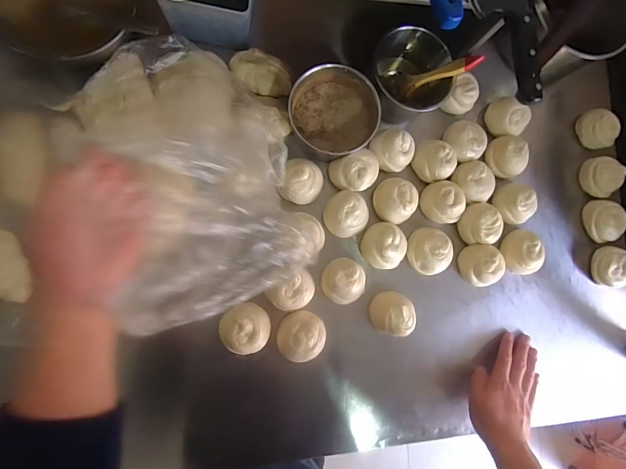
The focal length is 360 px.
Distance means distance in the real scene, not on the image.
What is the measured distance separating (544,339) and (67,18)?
0.95m

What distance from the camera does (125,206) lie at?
0.32 meters

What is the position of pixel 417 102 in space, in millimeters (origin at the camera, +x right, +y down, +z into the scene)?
(184, -233, 633)

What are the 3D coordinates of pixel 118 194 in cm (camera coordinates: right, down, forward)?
(-16.7, -3.4, 30.9)

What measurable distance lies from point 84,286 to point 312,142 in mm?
376

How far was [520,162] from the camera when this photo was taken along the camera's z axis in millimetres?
610

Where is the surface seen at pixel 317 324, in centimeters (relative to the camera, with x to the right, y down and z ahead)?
(0.6, 13.3, 53.4)

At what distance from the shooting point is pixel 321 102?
56.6 centimetres

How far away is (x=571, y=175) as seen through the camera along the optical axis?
0.72 m

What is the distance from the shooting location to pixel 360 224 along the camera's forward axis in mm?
558

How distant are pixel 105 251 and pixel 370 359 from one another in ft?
1.40

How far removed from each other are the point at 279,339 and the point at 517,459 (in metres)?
0.37

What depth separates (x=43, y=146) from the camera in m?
0.53

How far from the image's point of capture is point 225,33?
0.54 meters

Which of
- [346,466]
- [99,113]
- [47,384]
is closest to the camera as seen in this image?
[47,384]

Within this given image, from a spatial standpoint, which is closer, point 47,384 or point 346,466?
point 47,384

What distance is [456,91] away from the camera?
1.966 feet

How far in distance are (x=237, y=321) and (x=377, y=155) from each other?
33.2cm

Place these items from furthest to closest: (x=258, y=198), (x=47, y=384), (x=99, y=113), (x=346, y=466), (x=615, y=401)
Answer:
(x=346, y=466)
(x=615, y=401)
(x=99, y=113)
(x=258, y=198)
(x=47, y=384)

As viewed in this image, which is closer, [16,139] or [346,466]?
[16,139]

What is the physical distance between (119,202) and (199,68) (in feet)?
1.00

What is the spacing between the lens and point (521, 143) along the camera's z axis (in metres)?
0.60

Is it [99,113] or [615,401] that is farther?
[615,401]
